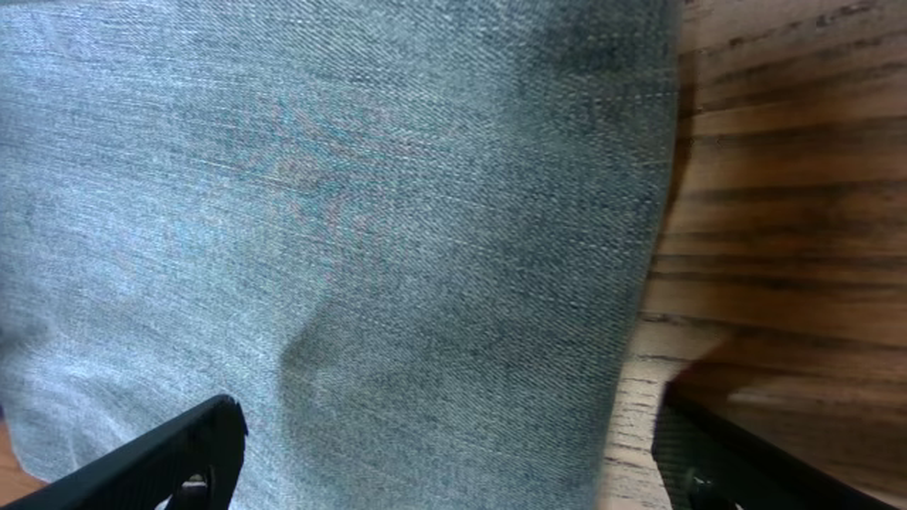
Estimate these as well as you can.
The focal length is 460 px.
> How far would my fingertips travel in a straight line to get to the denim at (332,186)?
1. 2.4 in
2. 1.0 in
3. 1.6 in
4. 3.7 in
1.
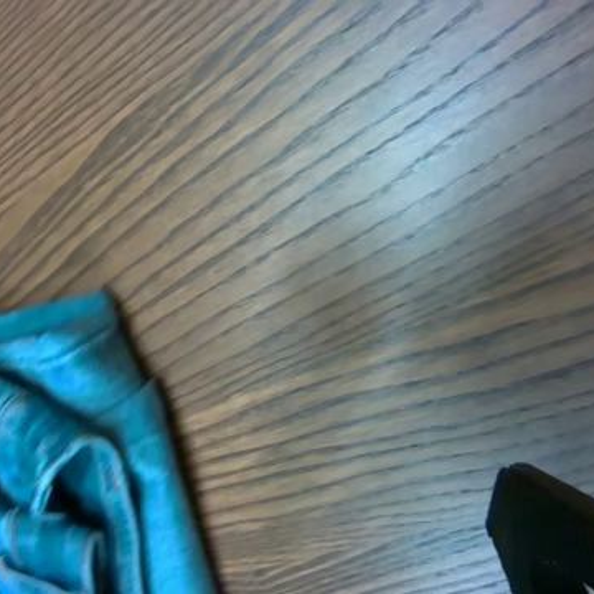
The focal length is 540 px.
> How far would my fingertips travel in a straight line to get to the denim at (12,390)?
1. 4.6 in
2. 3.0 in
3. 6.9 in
3.
